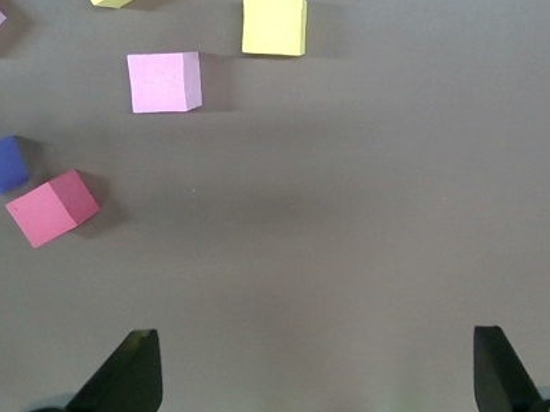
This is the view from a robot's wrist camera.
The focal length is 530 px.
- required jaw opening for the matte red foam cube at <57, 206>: 5.6 cm
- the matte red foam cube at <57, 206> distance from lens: 59.0 cm
